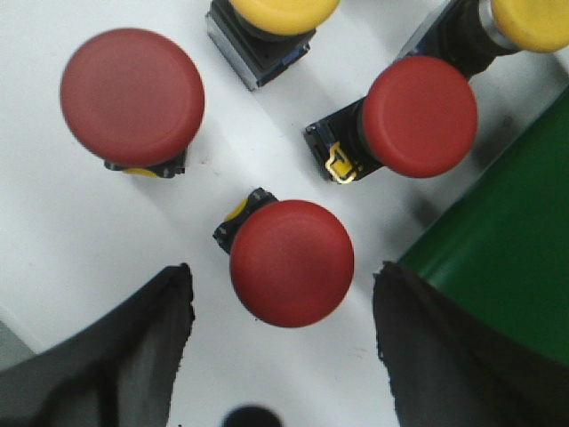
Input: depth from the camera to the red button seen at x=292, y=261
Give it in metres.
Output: Approximately 0.129 metres
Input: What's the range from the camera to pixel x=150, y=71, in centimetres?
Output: Approximately 12.1 centimetres
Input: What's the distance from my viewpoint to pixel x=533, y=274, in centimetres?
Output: Approximately 15.0 centimetres
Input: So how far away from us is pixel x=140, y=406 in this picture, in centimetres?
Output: Approximately 8.4 centimetres
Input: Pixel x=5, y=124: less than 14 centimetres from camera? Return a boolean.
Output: False
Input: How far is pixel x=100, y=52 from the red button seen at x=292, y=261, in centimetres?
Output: Approximately 7.9 centimetres
